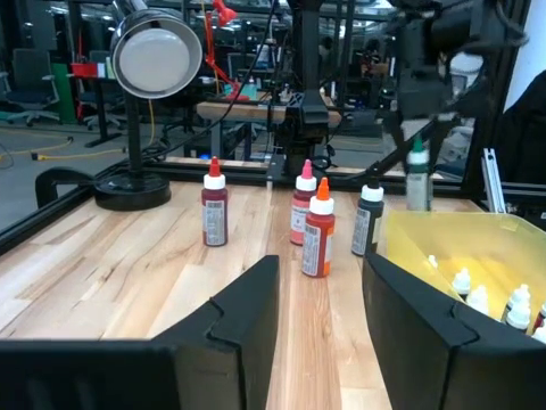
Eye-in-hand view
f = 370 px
To grasp the red-capped bottle near column 215, row 191, the jaws have to slide left.
The remaining forward travel before the fingers are even with the red-capped bottle near column 215, row 191 is 362 mm.
